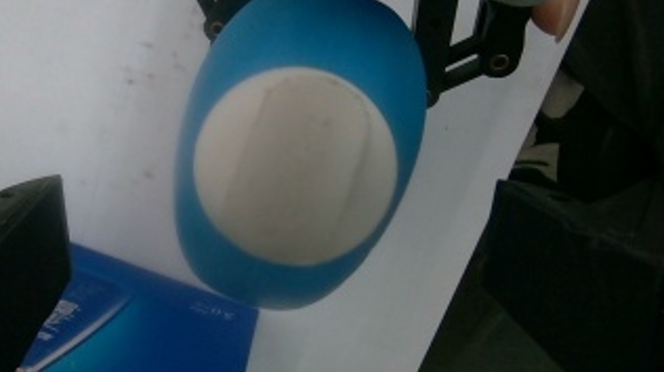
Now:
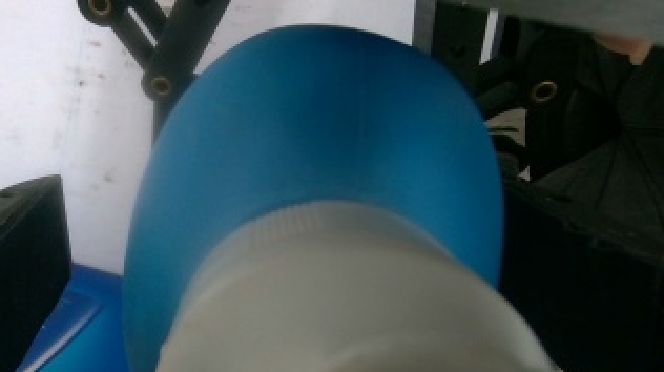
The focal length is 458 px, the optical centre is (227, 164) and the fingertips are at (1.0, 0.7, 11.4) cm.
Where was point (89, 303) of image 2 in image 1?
[121, 293]
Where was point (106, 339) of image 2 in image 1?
[135, 327]
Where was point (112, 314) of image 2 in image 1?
[141, 306]
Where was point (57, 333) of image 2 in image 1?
[91, 316]
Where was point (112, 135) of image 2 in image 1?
[155, 134]
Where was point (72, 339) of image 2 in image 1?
[105, 323]
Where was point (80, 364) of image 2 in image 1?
[113, 347]
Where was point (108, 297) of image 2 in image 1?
[138, 290]
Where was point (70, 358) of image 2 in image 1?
[103, 340]
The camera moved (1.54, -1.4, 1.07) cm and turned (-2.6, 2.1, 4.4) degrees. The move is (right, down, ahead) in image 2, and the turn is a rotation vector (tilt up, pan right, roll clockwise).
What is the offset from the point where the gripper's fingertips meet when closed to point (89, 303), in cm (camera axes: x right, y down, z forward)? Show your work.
In image 1: (121, 293)
Lens distortion: small
Without the rotation = (121, 293) rotated by (2.6, -2.1, -4.4) degrees = (114, 280)
Parallax in x = 114 - 89 = 25 px
Pixels from centre = 114 - 227 = -113 px
Depth = (focal length * move right - pixels from centre * move ahead) / parallax = (458 * 1.54 - (-113) * 1.07) / 25 = (705.32 - (-120.91)) / 25 = 826.23 / 25 = 33.0 cm
Right of the camera = (x - centre x) * depth / focal length = (89 - 227) * 33.0 / 458 = -9.9 cm
Down from the camera = (y - centre y) * depth / focal length = (303 - 164) * 33.0 / 458 = 10.0 cm
From the fingertips = (right, down, depth) - fingertips = (-9.9, 10.0, 33.0) - (1.0, 0.7, 11.4) = (-10.9, 9.3, 21.6) cm
Between the fingers? no
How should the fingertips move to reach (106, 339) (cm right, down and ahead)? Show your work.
In image 1: (135, 327)
Lens distortion: small
Without the rotation = (135, 327) rotated by (2.6, -2.1, -4.4) degrees = (131, 312)
Parallax in y = 312 - 339 = -27 px
Pixels from centre = 312 - 164 = 148 px
Depth = (focal length * move down - pixels from centre * move ahead) / parallax = (458 * (-1.4) - 148 * 1.07) / (-27) = (-641.2 - 158.36) / (-27) = -799.56 / (-27) = 29.6 cm
Right of the camera = (x - centre x) * depth / focal length = (106 - 227) * 29.6 / 458 = -7.8 cm
Down from the camera = (y - centre y) * depth / focal length = (339 - 164) * 29.6 / 458 = 11.3 cm
From the fingertips = (right, down, depth) - fingertips = (-7.8, 11.3, 29.6) - (1.0, 0.7, 11.4) = (-8.8, 10.6, 18.2) cm
Between the fingers? no
